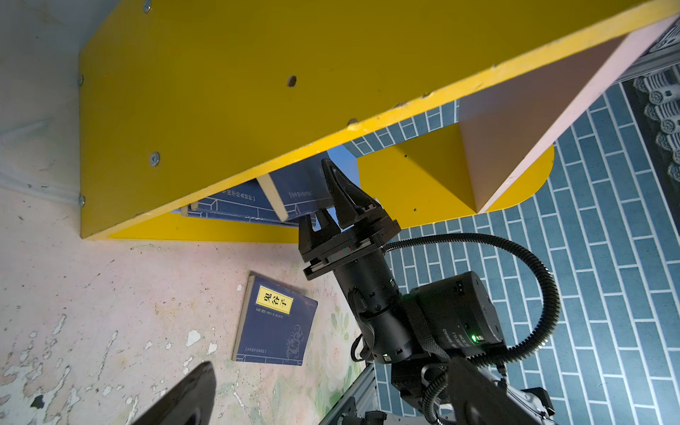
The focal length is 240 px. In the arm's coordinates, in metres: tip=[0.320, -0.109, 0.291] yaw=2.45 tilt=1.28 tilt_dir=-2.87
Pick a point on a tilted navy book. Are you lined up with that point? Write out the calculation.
Tilted navy book: at (297, 184)
Going straight down, the gripper lands at: (50, 363)
Gap right in the picture ≈ 0.057 m
Gap up in the picture ≈ 0.141 m
Picture right, in the arm's axes = (cos(yaw), sin(yaw)) = (cos(2.45), sin(2.45)) = (-0.770, 0.638)
Picture up, in the arm's axes = (-sin(yaw), cos(yaw)) = (-0.638, -0.770)
Move = gap right × picture right + gap up × picture up = 0.057 × (-0.770, 0.638) + 0.141 × (-0.638, -0.770) = (-0.134, -0.072) m
Target = tip + move = (0.320, -0.109) + (-0.134, -0.072) = (0.186, -0.181) m
Distance to move = √((-0.134)² + (-0.072)²) = 0.152 m
Lined up (within 0.02 m)? 0.152 ≥ 0.02, so no
